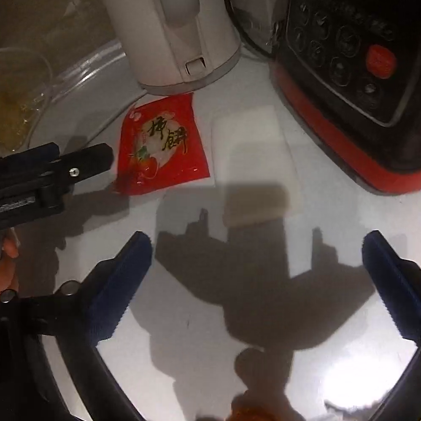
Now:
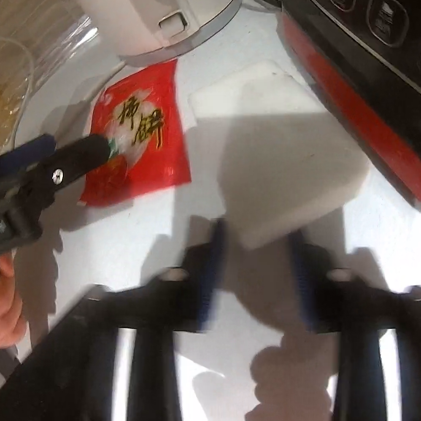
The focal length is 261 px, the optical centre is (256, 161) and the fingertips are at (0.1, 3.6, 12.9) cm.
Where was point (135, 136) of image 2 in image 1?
[164, 144]
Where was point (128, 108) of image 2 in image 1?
[156, 124]
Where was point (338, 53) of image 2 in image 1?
[311, 91]
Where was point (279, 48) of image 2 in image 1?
[271, 89]
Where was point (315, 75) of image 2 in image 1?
[294, 105]
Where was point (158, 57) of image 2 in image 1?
[177, 89]
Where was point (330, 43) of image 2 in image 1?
[307, 85]
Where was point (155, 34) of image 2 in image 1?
[181, 72]
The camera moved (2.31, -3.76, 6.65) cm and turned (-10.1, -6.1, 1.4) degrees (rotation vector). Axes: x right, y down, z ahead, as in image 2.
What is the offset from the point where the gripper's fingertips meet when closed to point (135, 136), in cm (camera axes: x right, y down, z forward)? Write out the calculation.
Match in image 1: (164, 144)
Lens distortion: too large to triangulate
Estimated depth ~ 16.8 cm
Right of the camera ~ -8.5 cm
Down from the camera ~ -1.8 cm
Offset = (right, down, depth) - fingertips = (-8.5, -1.8, 16.8) - (0.1, 3.6, 12.9) = (-8.6, -5.4, 3.9) cm
Is that point where the fingertips would close? no
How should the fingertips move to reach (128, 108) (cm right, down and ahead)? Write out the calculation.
Match in image 1: (156, 124)
Lens distortion: too large to triangulate
Estimated depth ~ 18.0 cm
Right of the camera ~ -9.9 cm
Down from the camera ~ -4.1 cm
Offset = (right, down, depth) - fingertips = (-9.9, -4.1, 18.0) - (0.1, 3.6, 12.9) = (-10.0, -7.7, 5.1) cm
Is that point where the fingertips would close? no
